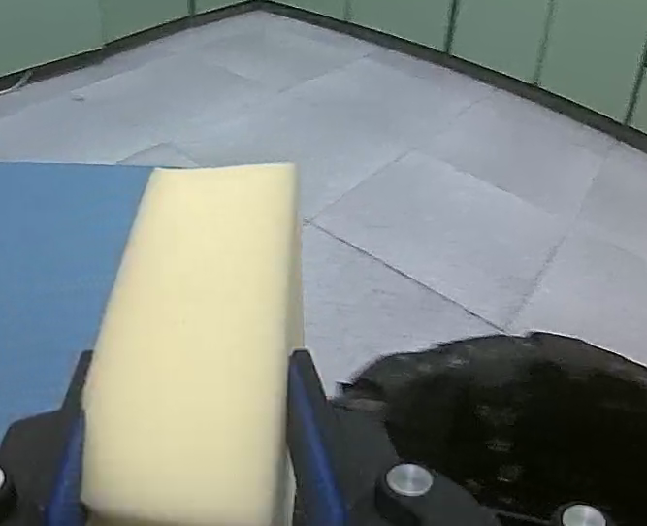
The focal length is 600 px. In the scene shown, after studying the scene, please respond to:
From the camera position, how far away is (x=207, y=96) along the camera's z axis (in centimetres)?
176.7

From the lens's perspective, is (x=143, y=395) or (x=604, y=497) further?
(x=604, y=497)

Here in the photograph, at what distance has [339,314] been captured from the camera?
1.12m

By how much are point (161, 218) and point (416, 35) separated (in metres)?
2.24

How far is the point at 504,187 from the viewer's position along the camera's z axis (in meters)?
1.53

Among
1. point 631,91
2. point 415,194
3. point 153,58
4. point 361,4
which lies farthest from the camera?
point 361,4

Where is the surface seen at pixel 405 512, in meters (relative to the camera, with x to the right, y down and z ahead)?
(0.012, 0.034, 0.076)

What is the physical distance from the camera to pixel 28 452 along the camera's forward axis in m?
0.08

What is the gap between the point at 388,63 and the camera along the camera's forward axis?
212.8 centimetres

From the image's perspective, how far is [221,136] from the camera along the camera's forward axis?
158.3cm

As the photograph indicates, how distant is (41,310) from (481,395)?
0.906ft

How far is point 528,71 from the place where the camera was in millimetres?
1963

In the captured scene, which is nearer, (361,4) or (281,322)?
(281,322)

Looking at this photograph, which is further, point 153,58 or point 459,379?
point 153,58

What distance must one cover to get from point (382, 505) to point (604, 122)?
2.11m

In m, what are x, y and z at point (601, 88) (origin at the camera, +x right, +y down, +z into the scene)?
(0.976, -0.560, 1.819)

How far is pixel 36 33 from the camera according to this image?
1685 mm

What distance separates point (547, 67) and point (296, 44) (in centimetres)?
95.7

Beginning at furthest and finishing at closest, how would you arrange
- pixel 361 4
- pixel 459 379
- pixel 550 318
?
pixel 361 4
pixel 550 318
pixel 459 379

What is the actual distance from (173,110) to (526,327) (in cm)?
116.5

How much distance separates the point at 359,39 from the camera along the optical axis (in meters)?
2.31

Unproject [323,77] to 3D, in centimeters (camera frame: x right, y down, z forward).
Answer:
(1.3, -62.5, 195.8)

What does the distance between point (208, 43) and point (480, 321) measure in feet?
5.14
